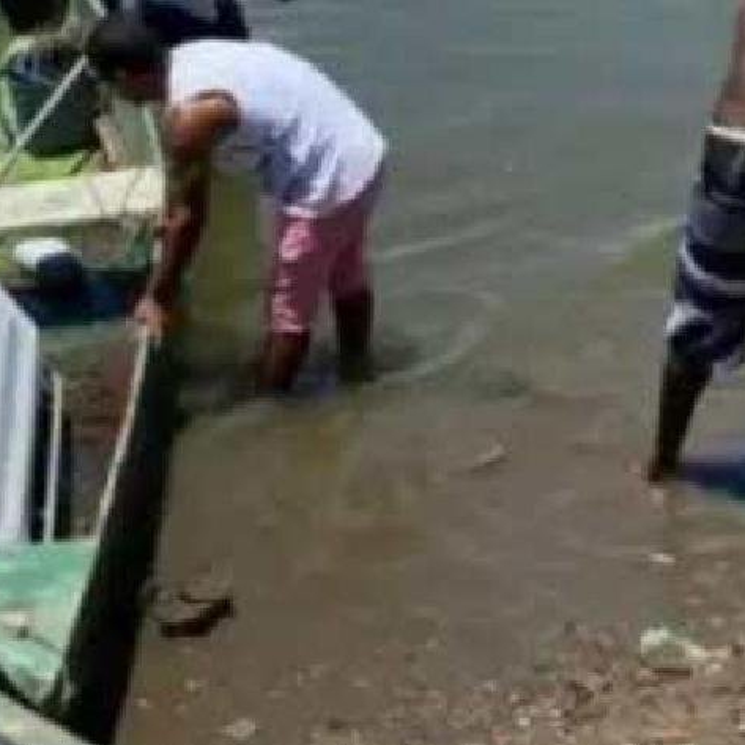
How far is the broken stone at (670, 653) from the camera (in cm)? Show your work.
Opposite edges: (639, 635), (705, 667)
True span ~ 21.5 cm
Apparent span = sqrt((705 - 639)**2 + (667 - 635)**2) = 73 px
Focal length ~ 2300 px
Distance from the camera = focal length * true span / apparent span = 2300 * 21.5 / 73 = 677.4 cm
